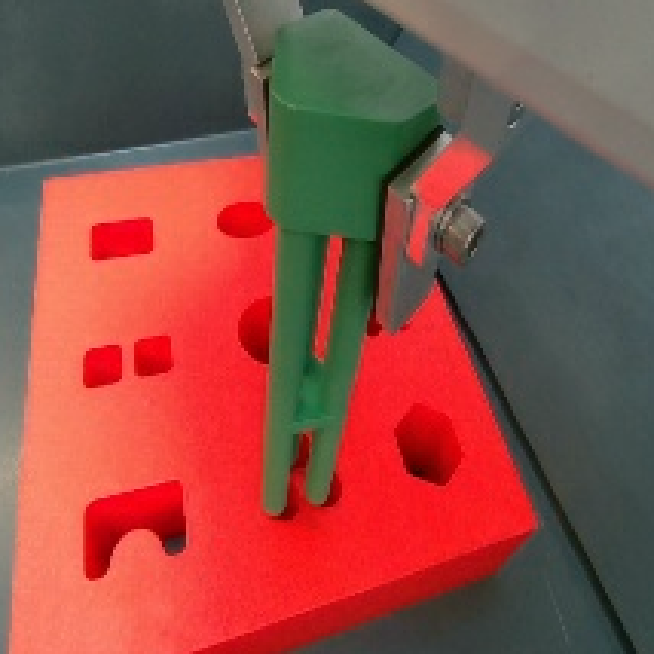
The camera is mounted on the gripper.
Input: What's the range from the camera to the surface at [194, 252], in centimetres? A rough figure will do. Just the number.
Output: 28
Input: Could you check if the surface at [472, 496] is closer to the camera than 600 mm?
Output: Yep
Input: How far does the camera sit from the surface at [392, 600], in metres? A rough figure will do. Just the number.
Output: 0.23
